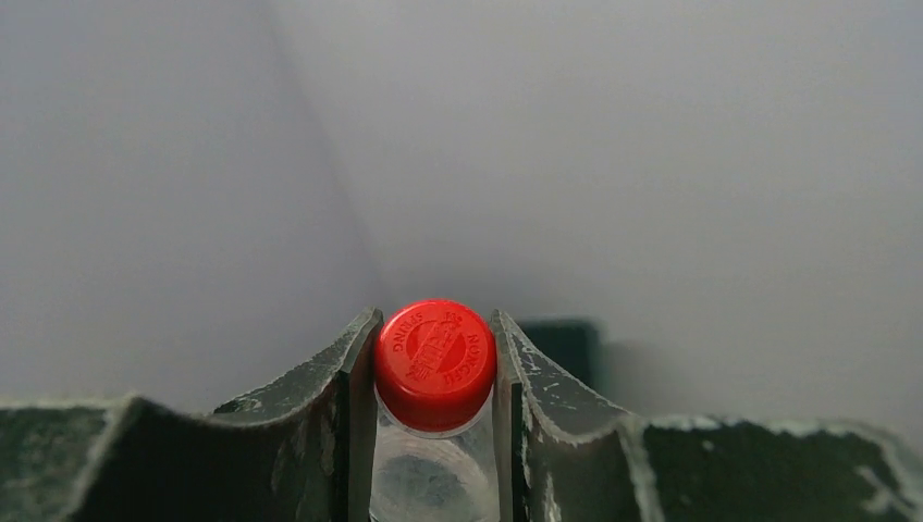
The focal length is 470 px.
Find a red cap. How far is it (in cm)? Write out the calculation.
Position in the image: (433, 348)
Edge pixels: (435, 299), (435, 431)
Apparent span = 431 - 299 = 132 px
True span ≈ 3.3 cm
Depth = focal length * true span / apparent span = 470 * 3.3 / 132 = 11.8 cm
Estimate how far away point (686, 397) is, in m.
0.596
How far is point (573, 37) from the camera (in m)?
0.425
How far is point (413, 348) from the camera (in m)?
0.116
